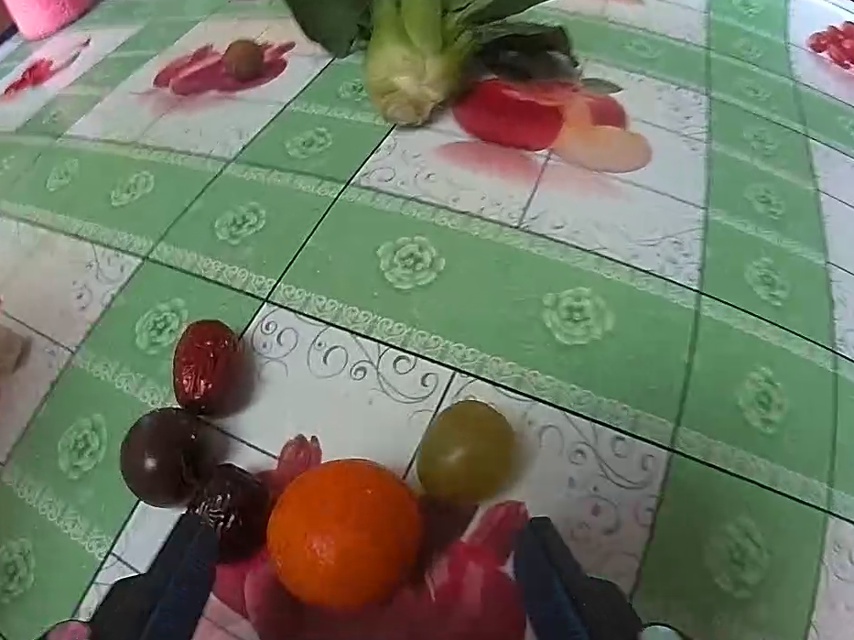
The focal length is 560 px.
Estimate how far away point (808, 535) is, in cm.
11.9
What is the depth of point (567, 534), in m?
0.133
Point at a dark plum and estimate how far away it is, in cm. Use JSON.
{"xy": [161, 456], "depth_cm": 14.0}
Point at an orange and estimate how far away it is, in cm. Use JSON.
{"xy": [342, 534], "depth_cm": 11.3}
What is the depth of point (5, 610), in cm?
14.1
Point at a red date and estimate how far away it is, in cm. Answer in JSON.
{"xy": [206, 367], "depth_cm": 15.5}
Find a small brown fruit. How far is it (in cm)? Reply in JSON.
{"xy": [243, 60], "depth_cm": 25.4}
